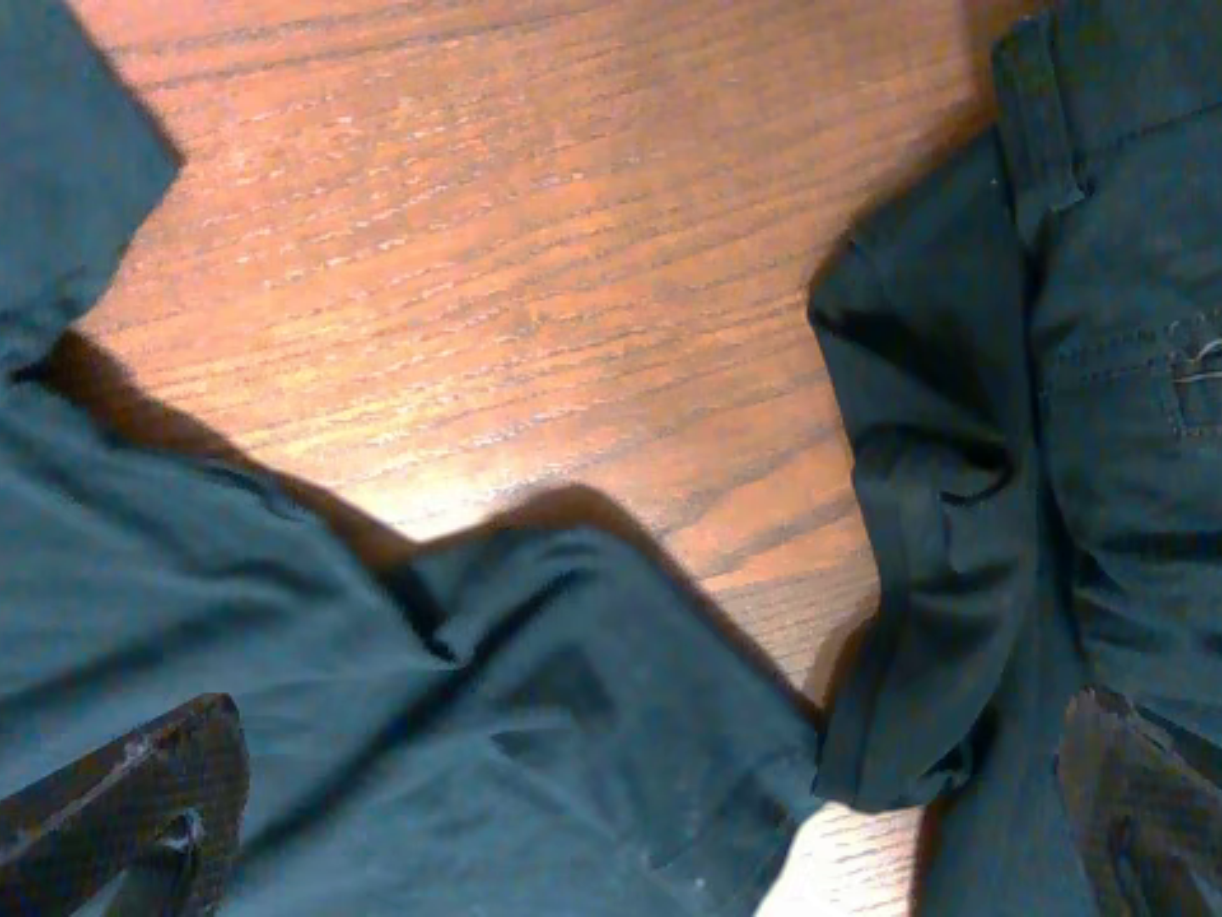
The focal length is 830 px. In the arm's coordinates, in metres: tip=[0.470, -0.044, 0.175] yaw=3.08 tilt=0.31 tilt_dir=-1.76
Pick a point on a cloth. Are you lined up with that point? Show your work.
Cloth: pixel (1141, 319)
Going straight down, the gripper lands at: (623, 495)
Gap right in the picture ≈ 0.139 m
Gap up in the picture ≈ 0.057 m
Picture right, in the arm's axes = (cos(yaw), sin(yaw)) = (cos(3.08), sin(3.08)) = (-0.998, 0.062)
Picture up, in the arm's axes = (-sin(yaw), cos(yaw)) = (-0.062, -0.998)
Move = gap right × picture right + gap up × picture up = 0.139 × (-0.998, 0.062) + 0.057 × (-0.062, -0.998) = (-0.142, -0.048) m
Goal = tip + move = (0.470, -0.044) + (-0.142, -0.048) = (0.328, -0.092) m
Distance to move = √((-0.142)² + (-0.048)²) = 0.150 m
Lined up (within 0.02 m)? 0.150 ≥ 0.02, so no
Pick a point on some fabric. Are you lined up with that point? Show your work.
Fabric: pixel (530, 752)
Going straight down, the gripper lands at: (623, 495)
Gap right in the picture ≈ -0.031 m
Gap up in the picture ≈ -0.092 m
Picture right, in the arm's axes = (cos(yaw), sin(yaw)) = (cos(3.08), sin(3.08)) = (-0.998, 0.062)
Picture up, in the arm's axes = (-sin(yaw), cos(yaw)) = (-0.062, -0.998)
Move = gap right × picture right + gap up × picture up = -0.031 × (-0.998, 0.062) + (-0.092) × (-0.062, -0.998) = (0.037, 0.090) m
Goal = tip + move = (0.470, -0.044) + (0.037, 0.090) = (0.507, 0.046) m
Distance to move = √(0.037² + 0.090²) = 0.097 m
Lined up (within 0.02 m)? 0.097 ≥ 0.02, so no
